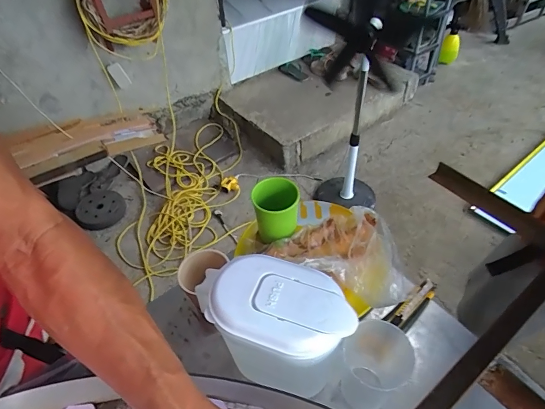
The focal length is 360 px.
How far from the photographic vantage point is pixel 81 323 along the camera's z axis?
287 mm

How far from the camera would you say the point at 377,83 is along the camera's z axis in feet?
6.538

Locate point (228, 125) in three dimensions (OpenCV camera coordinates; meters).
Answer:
(-0.247, -0.449, 2.045)

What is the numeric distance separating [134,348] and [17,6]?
1.666 meters

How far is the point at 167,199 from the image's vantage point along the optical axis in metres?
1.707

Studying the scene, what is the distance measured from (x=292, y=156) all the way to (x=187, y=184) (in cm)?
54.7

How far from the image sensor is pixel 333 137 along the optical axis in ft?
5.967

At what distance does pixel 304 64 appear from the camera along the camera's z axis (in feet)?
6.899

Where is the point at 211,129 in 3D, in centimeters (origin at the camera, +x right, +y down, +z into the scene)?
(-35.0, -43.1, 208.5)

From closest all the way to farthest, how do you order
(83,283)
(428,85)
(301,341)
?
(83,283) < (301,341) < (428,85)

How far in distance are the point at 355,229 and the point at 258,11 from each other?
2.430 m

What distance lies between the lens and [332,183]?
1.764 metres

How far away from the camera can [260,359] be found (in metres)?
0.518

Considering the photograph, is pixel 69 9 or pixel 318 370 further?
pixel 69 9

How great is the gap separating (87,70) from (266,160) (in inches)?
36.34

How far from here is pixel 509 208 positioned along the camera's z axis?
0.555 metres

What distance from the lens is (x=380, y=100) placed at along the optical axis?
6.775ft

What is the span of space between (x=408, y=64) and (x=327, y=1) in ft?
2.241

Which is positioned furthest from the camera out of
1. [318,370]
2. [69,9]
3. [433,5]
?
[433,5]

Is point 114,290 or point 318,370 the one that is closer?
point 114,290

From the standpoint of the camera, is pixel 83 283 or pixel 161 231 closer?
pixel 83 283

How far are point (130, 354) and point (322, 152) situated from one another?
5.310 ft

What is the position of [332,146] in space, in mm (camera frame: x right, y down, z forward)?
(293, -284, 1758)
